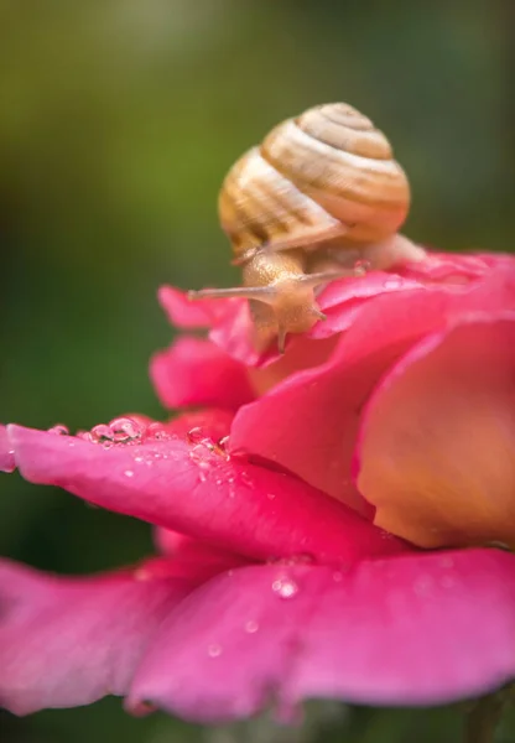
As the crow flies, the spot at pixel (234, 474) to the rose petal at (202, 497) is 5 millimeters.
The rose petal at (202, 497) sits 110 millimeters from the camera.
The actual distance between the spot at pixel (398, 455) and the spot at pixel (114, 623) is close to 29 millimeters.
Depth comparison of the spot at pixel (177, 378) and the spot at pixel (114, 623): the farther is the spot at pixel (177, 378).
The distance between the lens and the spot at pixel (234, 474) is 115 millimeters.
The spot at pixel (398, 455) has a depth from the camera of 114 millimeters.
